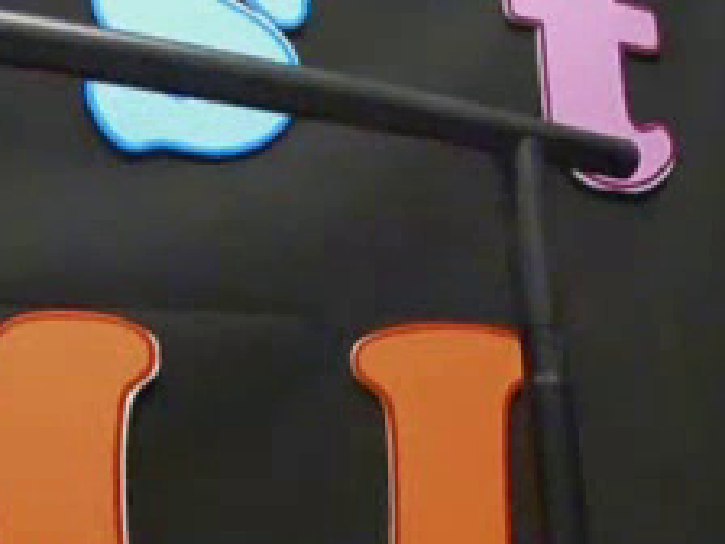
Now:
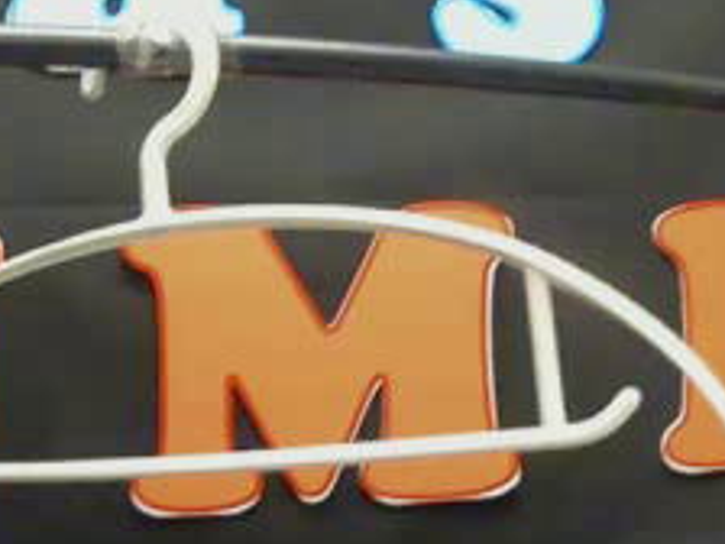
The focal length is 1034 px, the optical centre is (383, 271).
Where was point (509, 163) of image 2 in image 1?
[185, 267]
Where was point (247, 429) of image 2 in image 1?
out of view
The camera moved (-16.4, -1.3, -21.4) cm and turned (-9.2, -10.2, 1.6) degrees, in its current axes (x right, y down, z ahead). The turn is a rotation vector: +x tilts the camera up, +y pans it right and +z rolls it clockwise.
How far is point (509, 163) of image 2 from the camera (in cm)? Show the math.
Same point in image 1: (185, 267)
Lens distortion: too large to triangulate
Estimated depth ≈ 107.2 cm
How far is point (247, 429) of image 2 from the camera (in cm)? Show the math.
Same point in image 1: out of view, so can't triangulate
Estimated depth ≈ 98.1 cm
